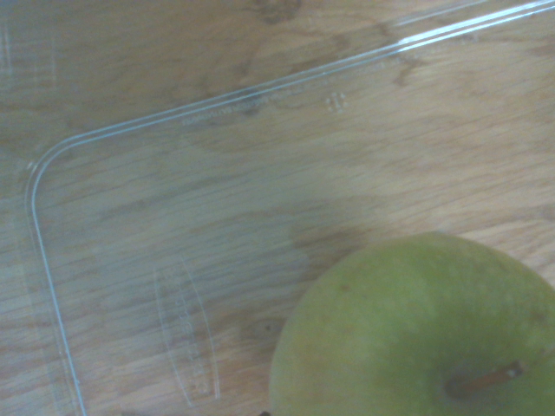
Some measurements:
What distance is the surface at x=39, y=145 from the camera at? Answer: 18.8 cm
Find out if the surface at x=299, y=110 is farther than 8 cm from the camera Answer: yes
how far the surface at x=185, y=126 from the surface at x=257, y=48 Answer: 3.8 cm
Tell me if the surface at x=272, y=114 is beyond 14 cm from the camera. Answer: yes
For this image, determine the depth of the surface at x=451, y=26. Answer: 19.3 cm
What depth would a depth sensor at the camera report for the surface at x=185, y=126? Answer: 19.0 cm
